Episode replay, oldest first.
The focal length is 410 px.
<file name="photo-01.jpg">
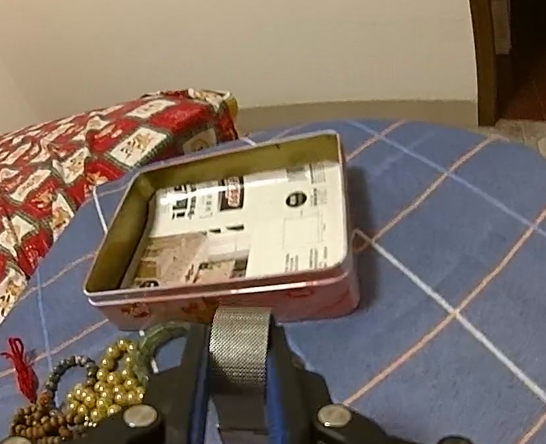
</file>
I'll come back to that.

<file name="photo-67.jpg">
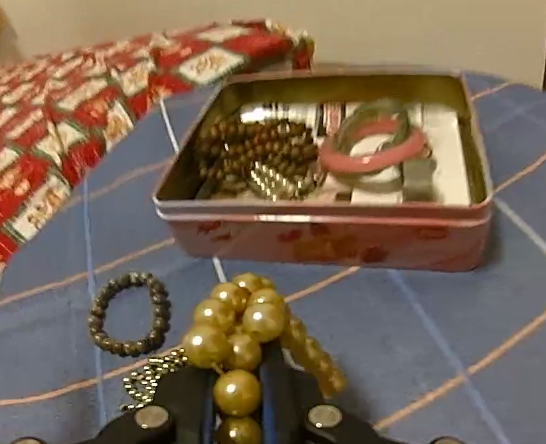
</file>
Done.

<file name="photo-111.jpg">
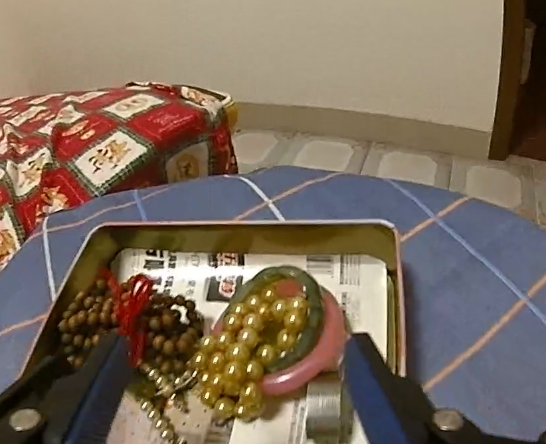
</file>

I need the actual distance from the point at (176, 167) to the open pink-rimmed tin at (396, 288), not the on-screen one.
35.8 cm
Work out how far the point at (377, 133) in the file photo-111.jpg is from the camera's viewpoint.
141.4 cm
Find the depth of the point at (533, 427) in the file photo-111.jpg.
16.3 cm
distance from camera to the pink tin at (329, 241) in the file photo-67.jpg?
22.5 cm
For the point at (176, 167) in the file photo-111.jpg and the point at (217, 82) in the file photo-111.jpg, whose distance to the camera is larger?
The point at (217, 82) in the file photo-111.jpg
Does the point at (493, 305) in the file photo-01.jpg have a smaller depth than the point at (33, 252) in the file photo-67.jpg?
Yep
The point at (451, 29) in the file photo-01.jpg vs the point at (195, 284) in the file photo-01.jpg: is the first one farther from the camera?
Yep
